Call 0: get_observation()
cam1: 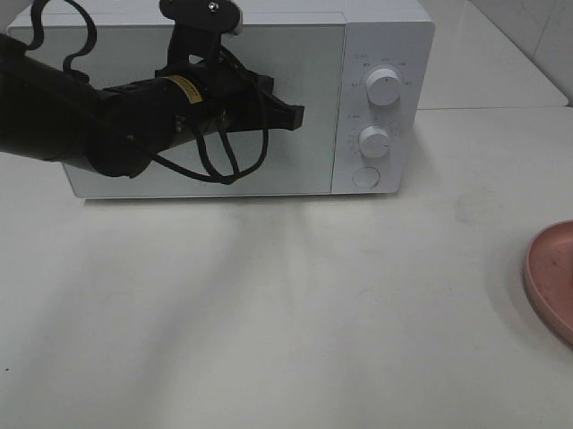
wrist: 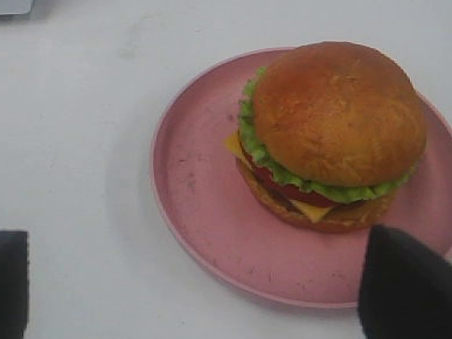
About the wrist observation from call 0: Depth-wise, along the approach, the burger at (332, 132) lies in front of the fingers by 20 centimetres.
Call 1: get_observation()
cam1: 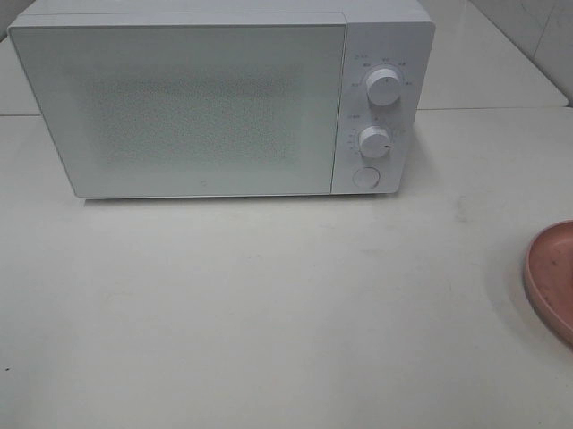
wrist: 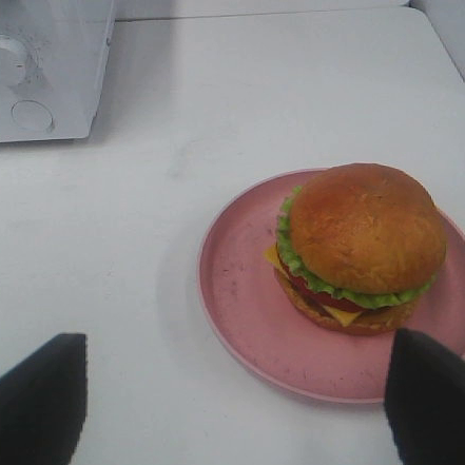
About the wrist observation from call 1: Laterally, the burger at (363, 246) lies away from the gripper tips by 8 centimetres right.
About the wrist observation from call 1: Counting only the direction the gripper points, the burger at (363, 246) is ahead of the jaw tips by 20 centimetres.
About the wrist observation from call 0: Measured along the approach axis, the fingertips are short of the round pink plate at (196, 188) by 26 centimetres.
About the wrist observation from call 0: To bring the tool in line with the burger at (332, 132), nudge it right.
